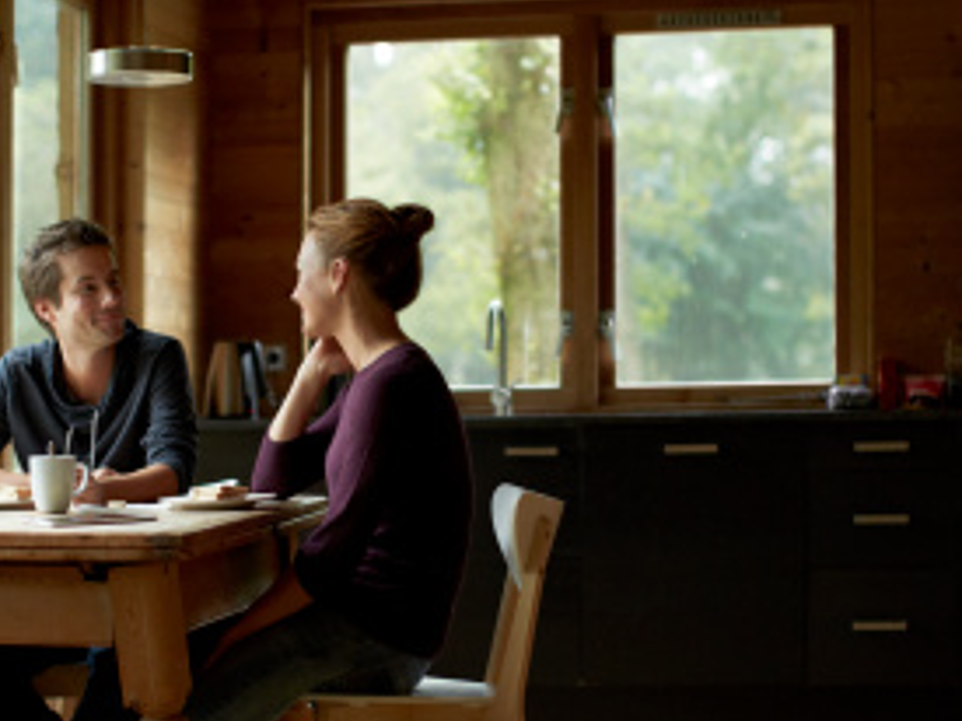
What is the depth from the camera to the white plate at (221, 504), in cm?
344.4
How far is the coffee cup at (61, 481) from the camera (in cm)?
323.6
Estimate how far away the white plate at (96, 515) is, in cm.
317.3
